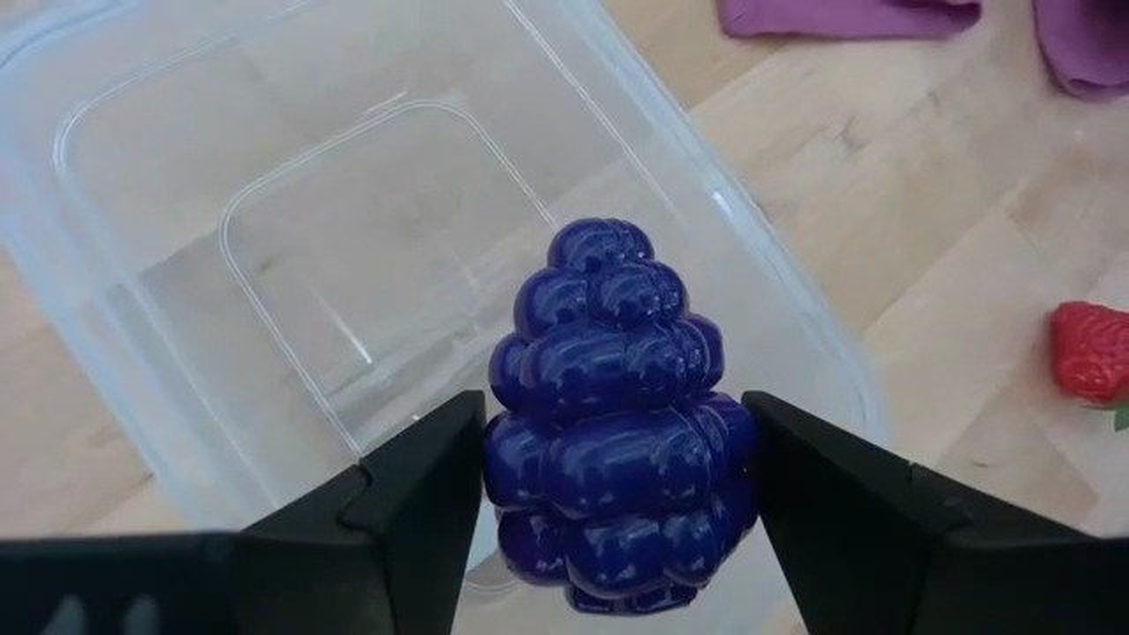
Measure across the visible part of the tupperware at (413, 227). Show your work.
True size ~ 20.3 cm
Endpoints: (26, 280), (736, 184)
Size in the image = sqrt((736 - 26)**2 + (280 - 184)**2) = 716 px
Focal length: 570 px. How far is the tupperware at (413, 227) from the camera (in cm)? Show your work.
Distance from the camera = focal length * true size / size in the image = 570 * 20.3 / 716 = 16.2 cm
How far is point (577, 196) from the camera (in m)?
0.178
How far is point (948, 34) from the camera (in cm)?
22.1
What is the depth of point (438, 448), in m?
0.079
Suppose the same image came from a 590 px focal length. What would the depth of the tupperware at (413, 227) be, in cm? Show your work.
Distance from the camera = focal length * true size / size in the image = 590 * 20.3 / 716 = 16.7 cm
